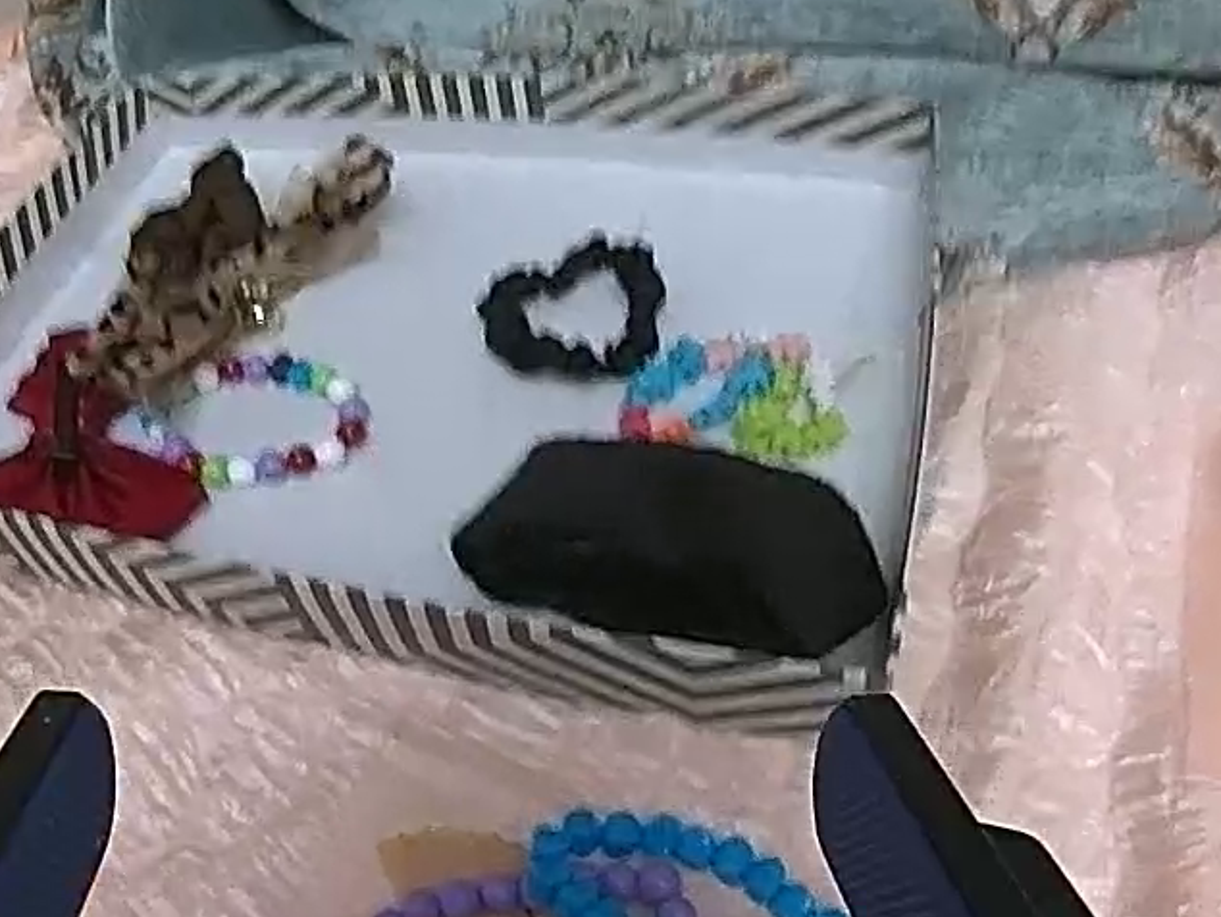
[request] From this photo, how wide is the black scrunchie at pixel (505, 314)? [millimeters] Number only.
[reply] 58
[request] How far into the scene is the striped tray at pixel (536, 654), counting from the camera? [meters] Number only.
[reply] 0.274
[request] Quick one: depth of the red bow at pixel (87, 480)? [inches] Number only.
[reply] 14.0
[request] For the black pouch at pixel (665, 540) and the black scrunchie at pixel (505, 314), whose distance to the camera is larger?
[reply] black scrunchie
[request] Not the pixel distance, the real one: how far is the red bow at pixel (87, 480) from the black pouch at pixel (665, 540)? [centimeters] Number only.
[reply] 18.1
